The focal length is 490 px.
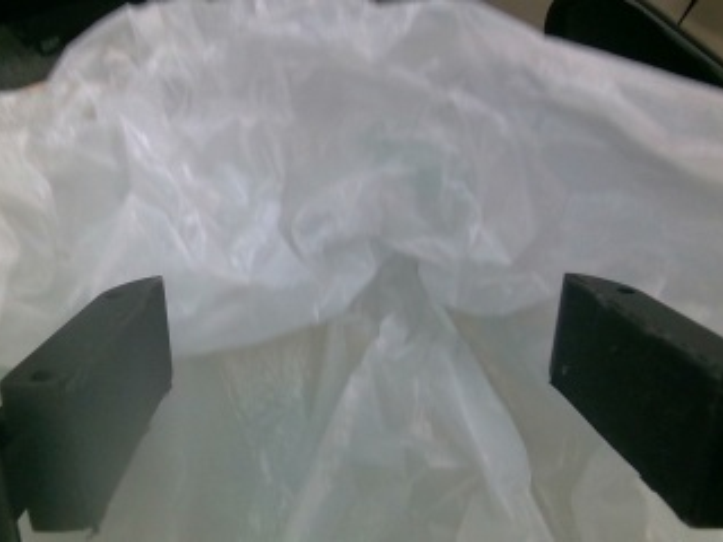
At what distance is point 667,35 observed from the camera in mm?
635

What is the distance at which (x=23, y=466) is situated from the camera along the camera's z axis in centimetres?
6.1

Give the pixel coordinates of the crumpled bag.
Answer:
[371,251]

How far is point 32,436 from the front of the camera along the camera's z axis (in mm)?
60

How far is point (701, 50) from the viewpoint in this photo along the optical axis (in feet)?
2.028

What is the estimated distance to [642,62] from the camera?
2.229 feet

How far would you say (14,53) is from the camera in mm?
1442

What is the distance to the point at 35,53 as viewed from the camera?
1.461 m

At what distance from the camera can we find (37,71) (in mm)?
1429
